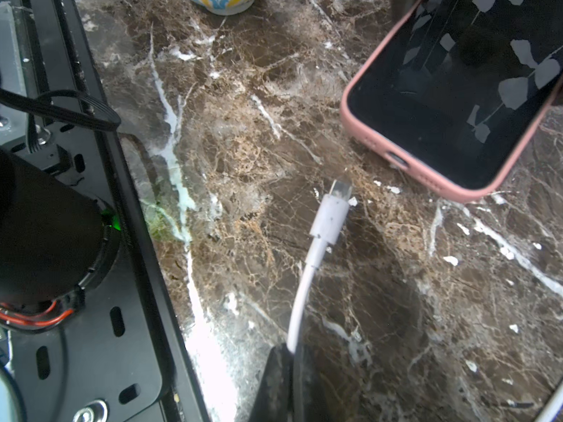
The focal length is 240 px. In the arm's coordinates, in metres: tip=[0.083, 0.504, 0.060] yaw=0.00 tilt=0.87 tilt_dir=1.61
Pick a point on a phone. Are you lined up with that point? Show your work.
Phone: pixel (451, 88)
Where the gripper would land if lowered straight down: (292, 346)
Gap right in the image ≈ 0.071 m
Gap up in the image ≈ 0.099 m
Image right, in the arm's axes = (cos(yaw), sin(yaw)) = (cos(0.00), sin(0.00)) = (1.000, 0.000)
Image up, in the arm's axes = (-sin(yaw), cos(yaw)) = (0.000, 1.000)
Move = gap right × image right + gap up × image up = 0.071 × (1.000, 0.000) + 0.099 × (0.000, 1.000) = (0.071, 0.099) m
Goal = tip + move = (0.083, 0.504) + (0.071, 0.099) = (0.154, 0.603) m
Distance to move = √(0.071² + 0.099²) = 0.122 m
Lined up (within 0.02 m)? 0.122 ≥ 0.02, so no
